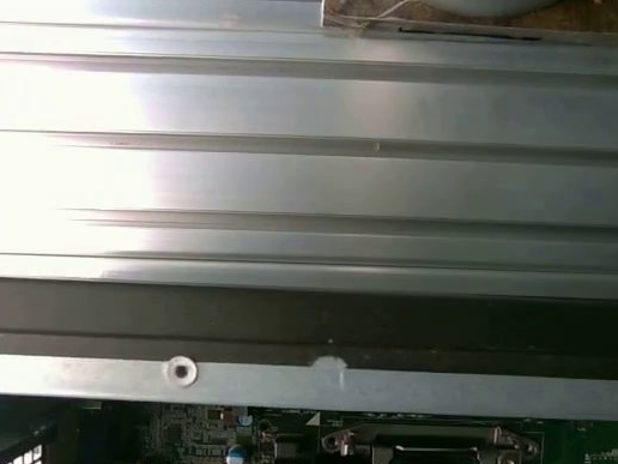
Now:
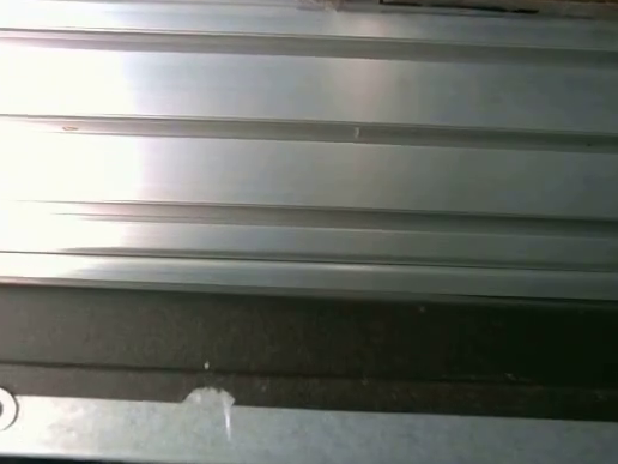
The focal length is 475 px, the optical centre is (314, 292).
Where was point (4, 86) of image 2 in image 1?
[59, 108]
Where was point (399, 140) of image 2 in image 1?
[414, 155]
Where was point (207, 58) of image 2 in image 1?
[241, 81]
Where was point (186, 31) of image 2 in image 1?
[222, 57]
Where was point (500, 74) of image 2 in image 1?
[505, 95]
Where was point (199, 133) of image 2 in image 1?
[234, 149]
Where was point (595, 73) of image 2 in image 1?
[592, 94]
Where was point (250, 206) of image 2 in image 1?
[280, 215]
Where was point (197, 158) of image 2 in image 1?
[232, 172]
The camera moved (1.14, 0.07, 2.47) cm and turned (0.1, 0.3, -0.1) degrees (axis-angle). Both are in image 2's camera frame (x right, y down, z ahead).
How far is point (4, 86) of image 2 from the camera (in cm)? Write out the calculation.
In image 1: (59, 108)
Lens distortion: small
Corrected for the turn = (59, 108) rotated by (-0.1, -0.3, 0.1) degrees = (56, 108)
Disparity in x = 56 − 4 = 52 px
Pixels from centre = 56 − 314 = -258 px
Depth = (focal length × move right − pixels from centre × move ahead) / disparity = (475 × 1.14 − (-258) × 2.47) / 52 = (541.5 − (-637.26)) / 52 = 1178.76 / 52 = 22.7 cm
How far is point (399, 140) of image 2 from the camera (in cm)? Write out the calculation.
In image 1: (414, 155)
Lens distortion: small
Corrected for the turn = (414, 155) rotated by (-0.1, -0.3, 0.1) degrees = (412, 156)
Disparity in y = 156 − 140 = 16 px
Pixels from centre = 156 − 292 = -136 px
Depth = (focal length × move down − pixels from centre × move ahead) / disparity = (475 × 0.07 − (-136) × 2.47) / 16 = (33.25 − (-335.92)) / 16 = 369.17 / 16 = 23.1 cm
